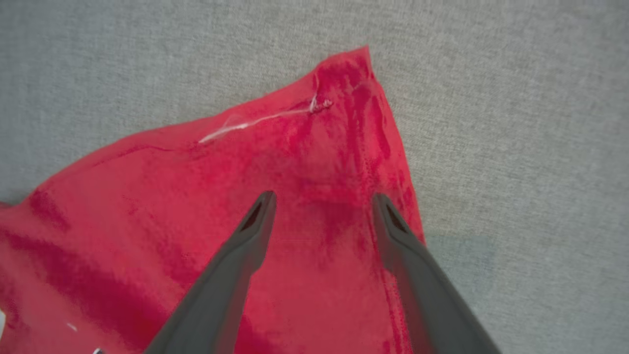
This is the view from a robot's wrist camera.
what is distance of the garment located at x=245, y=172 to the camera
Reply in plain English.

Roughly 12.2 centimetres from the viewpoint.

What's the as-the-crow-flies distance from the garment located at x=245, y=172 to pixel x=371, y=255? Reply in plain English.

The distance is about 7.7 centimetres.

Please determine how far apart pixel x=438, y=214 and pixel x=293, y=112 are. Reply in plain English.

Best guess: 8.7 centimetres.

what is distance of pixel x=314, y=143 to the camera
Reply in plain English.

11.4 centimetres from the camera.

What is the Euclidean distance between pixel x=314, y=143 and pixel x=534, y=170? Reply in plain English.

About 10.7 centimetres apart.

Calculate the distance from pixel x=162, y=175 to pixel x=457, y=186. Reply in plain English.

I get 15.0 centimetres.

How far is pixel x=534, y=170 from where the picture was taken? Reply in plain English.

Approximately 11.3 centimetres.

